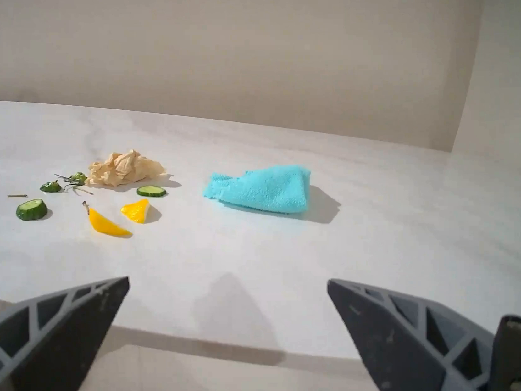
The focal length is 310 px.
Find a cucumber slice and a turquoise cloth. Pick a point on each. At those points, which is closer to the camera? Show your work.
Cucumber slice: at (31, 210), depth ~ 24.2 cm
Turquoise cloth: at (277, 188), depth ~ 30.9 cm
Comparison: 24.2 < 30.9
Answer: cucumber slice
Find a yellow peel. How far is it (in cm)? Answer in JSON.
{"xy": [135, 212], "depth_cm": 26.2}
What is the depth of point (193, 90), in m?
1.045
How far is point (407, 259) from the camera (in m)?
0.238
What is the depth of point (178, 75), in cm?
102.7
